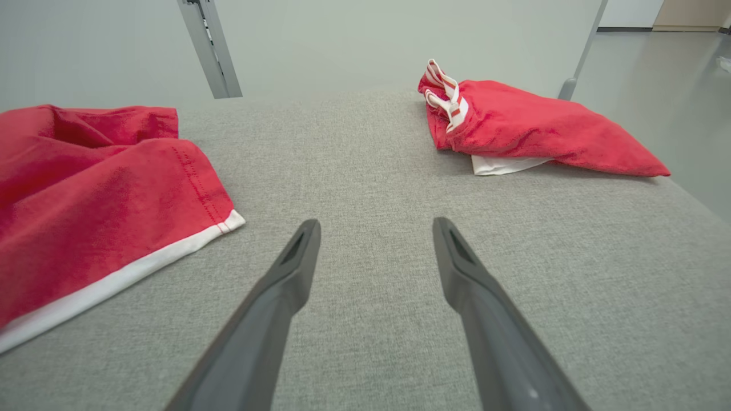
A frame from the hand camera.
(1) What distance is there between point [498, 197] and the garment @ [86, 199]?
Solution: 0.279 metres.
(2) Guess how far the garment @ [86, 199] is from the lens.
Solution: 0.162 metres.
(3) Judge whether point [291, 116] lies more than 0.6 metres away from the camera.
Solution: No.
